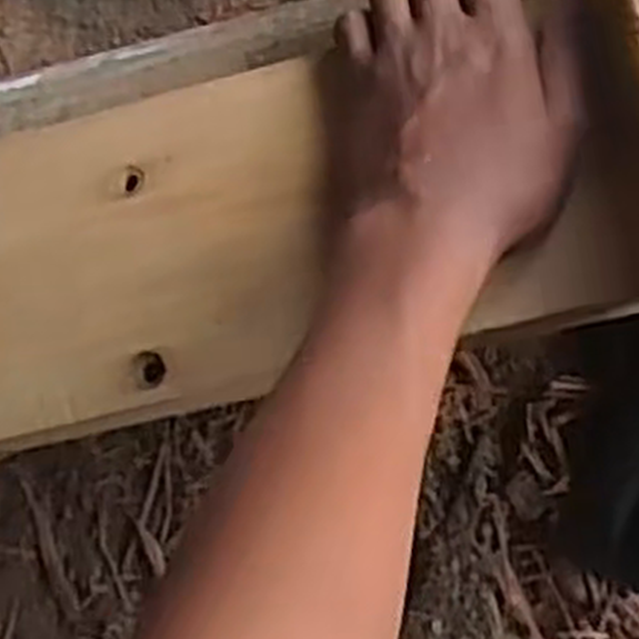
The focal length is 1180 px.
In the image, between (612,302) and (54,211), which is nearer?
(612,302)

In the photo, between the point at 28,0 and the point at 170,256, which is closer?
the point at 170,256

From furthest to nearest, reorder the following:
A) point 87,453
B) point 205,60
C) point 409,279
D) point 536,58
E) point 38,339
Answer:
1. point 87,453
2. point 205,60
3. point 38,339
4. point 536,58
5. point 409,279

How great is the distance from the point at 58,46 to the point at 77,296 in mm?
184

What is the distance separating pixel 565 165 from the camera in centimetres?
40.7

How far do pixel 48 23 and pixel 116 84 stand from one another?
0.096 metres

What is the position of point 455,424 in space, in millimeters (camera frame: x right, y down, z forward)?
(63, 49, 554)

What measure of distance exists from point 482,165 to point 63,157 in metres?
0.187

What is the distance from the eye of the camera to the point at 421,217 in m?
0.381

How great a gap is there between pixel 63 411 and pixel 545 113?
0.211 metres

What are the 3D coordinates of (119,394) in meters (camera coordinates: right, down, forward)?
(-0.076, 0.028, 0.452)

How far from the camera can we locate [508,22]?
0.424 m

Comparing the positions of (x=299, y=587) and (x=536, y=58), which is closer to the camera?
(x=299, y=587)

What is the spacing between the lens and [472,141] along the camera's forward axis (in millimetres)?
402

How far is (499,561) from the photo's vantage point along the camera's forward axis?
0.547 m

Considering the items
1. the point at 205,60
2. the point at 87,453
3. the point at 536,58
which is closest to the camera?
the point at 536,58

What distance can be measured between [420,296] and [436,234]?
0.028 m

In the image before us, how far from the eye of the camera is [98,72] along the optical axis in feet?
1.714

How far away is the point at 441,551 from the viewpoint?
551 millimetres

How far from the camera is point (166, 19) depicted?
0.583 metres

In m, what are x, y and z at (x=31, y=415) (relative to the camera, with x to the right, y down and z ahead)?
(-0.111, 0.037, 0.459)

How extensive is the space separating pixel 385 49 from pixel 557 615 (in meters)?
0.274

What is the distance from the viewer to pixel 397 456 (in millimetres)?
320
